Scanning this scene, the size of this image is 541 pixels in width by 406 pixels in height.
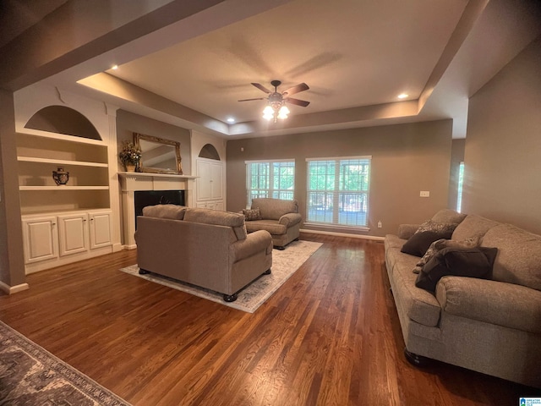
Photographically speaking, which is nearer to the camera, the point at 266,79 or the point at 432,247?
the point at 432,247

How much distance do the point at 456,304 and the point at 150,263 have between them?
3.27 metres

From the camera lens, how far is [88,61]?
2.51 meters

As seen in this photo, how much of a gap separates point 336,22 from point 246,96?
7.45 feet

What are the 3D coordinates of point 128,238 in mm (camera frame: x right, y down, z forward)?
(-2766, 681, 4340)

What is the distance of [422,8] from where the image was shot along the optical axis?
2.05m

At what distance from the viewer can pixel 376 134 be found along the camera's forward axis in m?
5.17

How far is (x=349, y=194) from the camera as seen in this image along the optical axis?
5543mm

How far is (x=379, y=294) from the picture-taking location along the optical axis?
2.69 metres

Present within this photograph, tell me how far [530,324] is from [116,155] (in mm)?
5401

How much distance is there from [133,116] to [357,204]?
5.23 m

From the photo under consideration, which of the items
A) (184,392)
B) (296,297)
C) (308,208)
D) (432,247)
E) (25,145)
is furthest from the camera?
(308,208)

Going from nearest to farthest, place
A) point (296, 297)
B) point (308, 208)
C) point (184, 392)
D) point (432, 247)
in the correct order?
1. point (184, 392)
2. point (432, 247)
3. point (296, 297)
4. point (308, 208)

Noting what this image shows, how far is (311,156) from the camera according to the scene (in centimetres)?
584

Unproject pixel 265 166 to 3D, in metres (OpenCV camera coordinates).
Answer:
(-0.16, -1.08, 6.54)

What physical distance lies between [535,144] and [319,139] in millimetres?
3981

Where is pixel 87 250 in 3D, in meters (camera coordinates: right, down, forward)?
(-3.05, 0.80, 3.72)

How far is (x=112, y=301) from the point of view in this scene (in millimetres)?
2443

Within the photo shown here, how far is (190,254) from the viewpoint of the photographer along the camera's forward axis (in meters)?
2.65

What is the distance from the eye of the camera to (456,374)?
157 centimetres

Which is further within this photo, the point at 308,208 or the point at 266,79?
the point at 308,208

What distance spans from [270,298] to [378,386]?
4.34ft

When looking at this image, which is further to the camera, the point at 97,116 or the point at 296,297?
the point at 97,116
